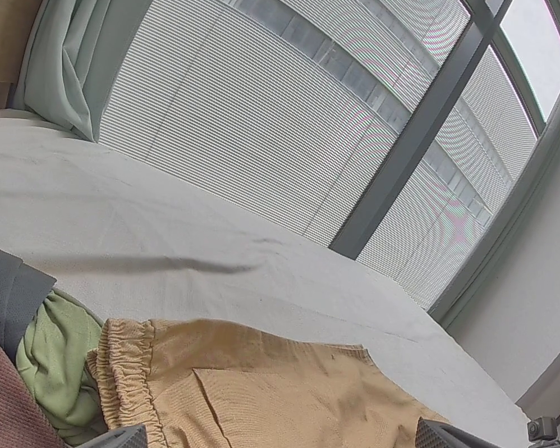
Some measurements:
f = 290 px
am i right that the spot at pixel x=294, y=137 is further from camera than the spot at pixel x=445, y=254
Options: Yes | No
No
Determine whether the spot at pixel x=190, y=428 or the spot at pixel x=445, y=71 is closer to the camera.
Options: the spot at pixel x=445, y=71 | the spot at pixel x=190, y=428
the spot at pixel x=190, y=428
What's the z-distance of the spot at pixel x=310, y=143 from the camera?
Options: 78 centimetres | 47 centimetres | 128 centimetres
128 centimetres
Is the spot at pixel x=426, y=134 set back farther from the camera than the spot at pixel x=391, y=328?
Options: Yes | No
Yes
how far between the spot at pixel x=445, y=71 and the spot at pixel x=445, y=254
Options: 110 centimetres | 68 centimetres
110 centimetres
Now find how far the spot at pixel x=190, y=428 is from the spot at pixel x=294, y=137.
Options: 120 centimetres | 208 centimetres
120 centimetres
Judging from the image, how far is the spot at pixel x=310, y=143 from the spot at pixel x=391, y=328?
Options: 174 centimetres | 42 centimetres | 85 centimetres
85 centimetres
